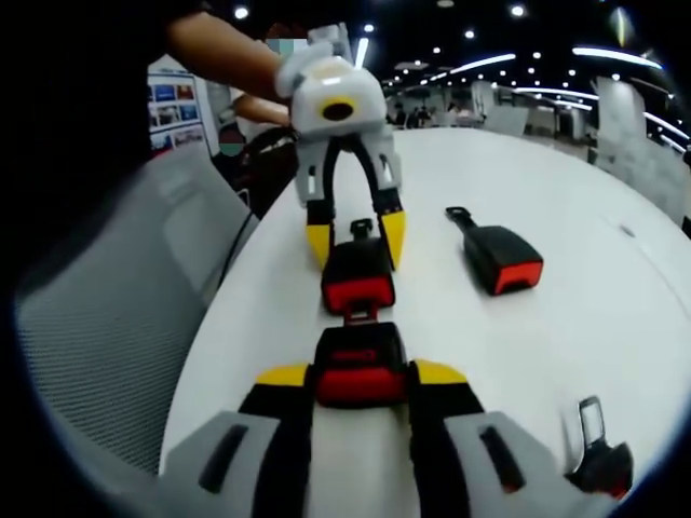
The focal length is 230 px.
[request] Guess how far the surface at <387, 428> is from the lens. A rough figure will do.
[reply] 95 millimetres
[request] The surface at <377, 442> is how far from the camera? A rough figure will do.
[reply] 90 millimetres
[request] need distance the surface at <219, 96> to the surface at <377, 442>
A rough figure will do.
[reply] 2886 millimetres
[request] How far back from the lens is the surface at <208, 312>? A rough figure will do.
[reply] 196 millimetres
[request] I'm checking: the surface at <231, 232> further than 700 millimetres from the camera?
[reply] no
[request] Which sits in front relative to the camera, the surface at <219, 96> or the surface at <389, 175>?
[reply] the surface at <389, 175>
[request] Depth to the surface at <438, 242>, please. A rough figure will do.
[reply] 221 millimetres
